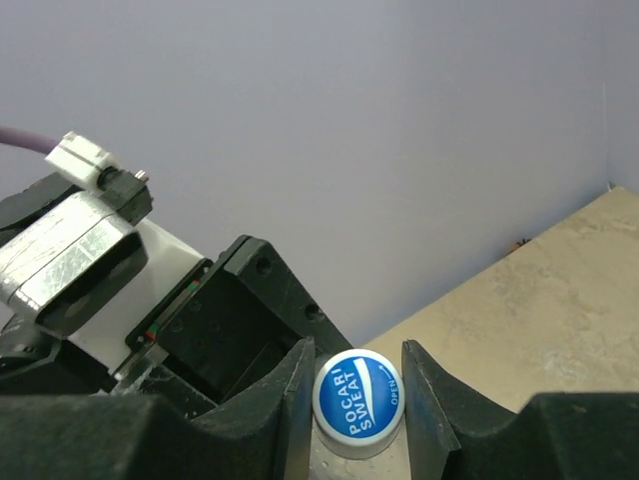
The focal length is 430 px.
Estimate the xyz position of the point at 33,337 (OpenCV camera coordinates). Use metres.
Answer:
(-0.167, 0.057, 0.271)

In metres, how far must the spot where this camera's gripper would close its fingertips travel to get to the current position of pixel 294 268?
0.558

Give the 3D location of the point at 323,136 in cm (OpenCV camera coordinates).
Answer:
(0.8, -14.5, 61.4)

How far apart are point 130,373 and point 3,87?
48.1cm

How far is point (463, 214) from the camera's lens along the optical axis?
2.399ft

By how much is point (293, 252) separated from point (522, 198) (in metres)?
0.421

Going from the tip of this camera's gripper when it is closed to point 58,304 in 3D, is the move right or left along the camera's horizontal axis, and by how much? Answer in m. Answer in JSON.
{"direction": "left", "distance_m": 0.098}

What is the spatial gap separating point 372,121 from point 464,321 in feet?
1.192

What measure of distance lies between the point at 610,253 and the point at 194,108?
0.674 meters

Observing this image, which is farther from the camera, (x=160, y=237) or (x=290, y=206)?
(x=290, y=206)

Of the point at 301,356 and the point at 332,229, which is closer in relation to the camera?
the point at 301,356

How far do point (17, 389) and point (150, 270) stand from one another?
0.147 metres

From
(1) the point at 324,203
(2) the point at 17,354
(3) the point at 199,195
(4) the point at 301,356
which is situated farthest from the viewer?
(1) the point at 324,203

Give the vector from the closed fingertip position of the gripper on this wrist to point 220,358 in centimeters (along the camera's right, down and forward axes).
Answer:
(-5.9, 1.7, 6.0)

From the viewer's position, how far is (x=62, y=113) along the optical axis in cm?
53.2

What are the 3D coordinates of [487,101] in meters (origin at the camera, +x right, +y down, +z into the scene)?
(0.259, -0.214, 0.645)

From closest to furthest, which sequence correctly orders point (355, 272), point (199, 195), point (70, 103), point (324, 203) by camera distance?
point (70, 103), point (199, 195), point (324, 203), point (355, 272)

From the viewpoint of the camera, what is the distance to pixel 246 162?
0.606 metres

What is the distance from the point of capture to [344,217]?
0.680 meters

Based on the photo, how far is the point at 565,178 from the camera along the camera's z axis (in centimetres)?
75.0

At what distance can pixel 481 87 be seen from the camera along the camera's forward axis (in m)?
0.632

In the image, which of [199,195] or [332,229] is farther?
[332,229]

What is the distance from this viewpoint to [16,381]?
0.267m

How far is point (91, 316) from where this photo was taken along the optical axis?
0.564 ft

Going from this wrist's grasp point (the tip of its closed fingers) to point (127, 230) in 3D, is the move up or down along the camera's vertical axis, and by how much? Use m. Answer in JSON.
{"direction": "up", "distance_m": 0.041}

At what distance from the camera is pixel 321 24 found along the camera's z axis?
1.793ft

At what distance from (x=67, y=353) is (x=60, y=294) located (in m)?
0.145
